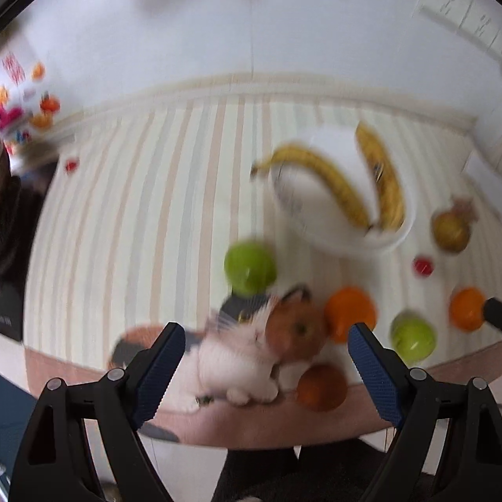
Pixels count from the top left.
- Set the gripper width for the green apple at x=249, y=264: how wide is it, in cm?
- 5.2 centimetres.
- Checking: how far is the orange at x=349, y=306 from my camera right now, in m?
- 0.226 metres.
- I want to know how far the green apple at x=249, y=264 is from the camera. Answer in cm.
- 23.6 centimetres.
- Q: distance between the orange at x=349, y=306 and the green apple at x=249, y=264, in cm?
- 10.9 centimetres.
